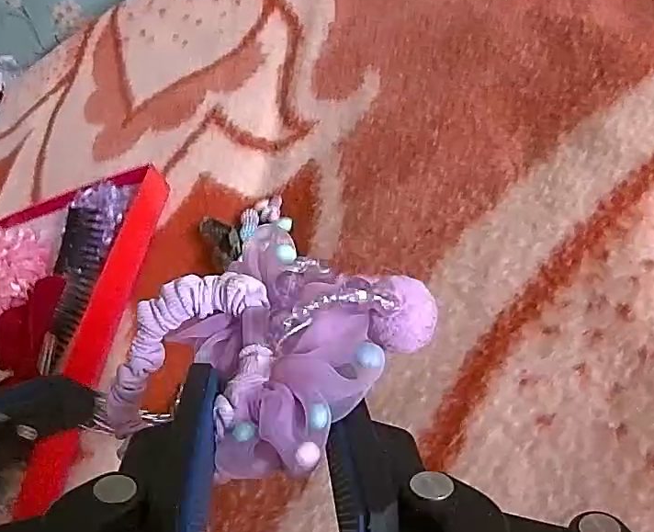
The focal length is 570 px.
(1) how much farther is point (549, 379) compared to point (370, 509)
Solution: around 105 millimeters
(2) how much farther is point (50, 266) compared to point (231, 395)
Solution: around 307 millimeters
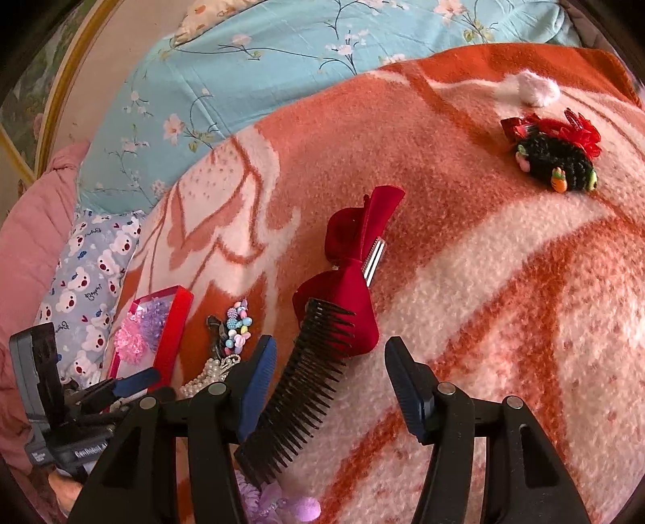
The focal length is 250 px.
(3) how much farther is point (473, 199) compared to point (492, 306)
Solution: around 36 millimeters
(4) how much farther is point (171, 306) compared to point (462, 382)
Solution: around 166 millimeters
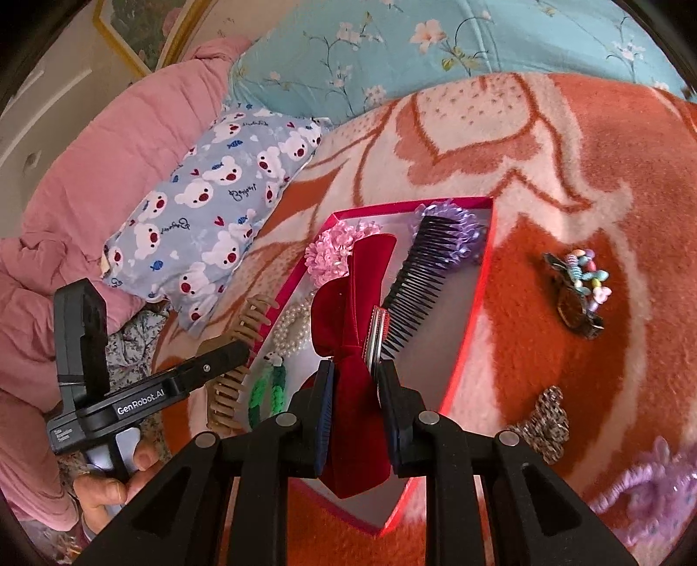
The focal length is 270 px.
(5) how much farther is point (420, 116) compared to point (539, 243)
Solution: around 171 millimeters
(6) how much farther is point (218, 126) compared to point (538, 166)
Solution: around 221 millimeters
